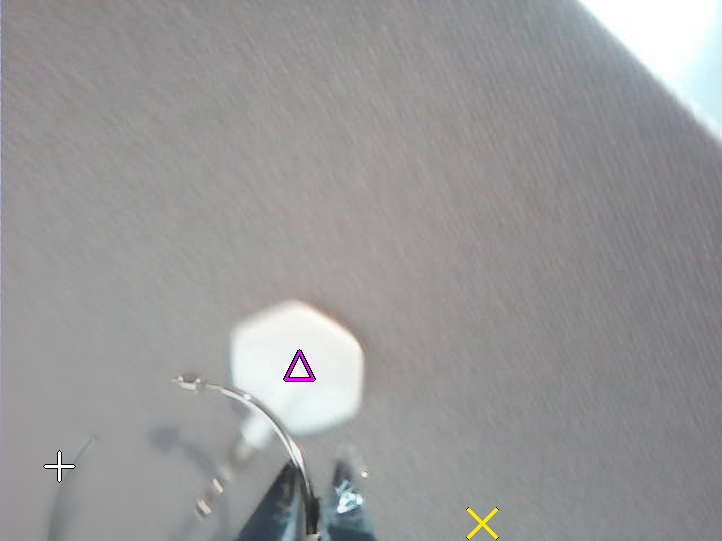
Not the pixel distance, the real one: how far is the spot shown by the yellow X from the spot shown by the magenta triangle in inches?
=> Roughly 2.6 inches.
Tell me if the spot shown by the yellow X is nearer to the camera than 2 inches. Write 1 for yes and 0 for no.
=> 0
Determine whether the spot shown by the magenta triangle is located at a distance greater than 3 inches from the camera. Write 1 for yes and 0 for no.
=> 1
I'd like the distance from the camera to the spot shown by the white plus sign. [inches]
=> Roughly 5.5 inches.
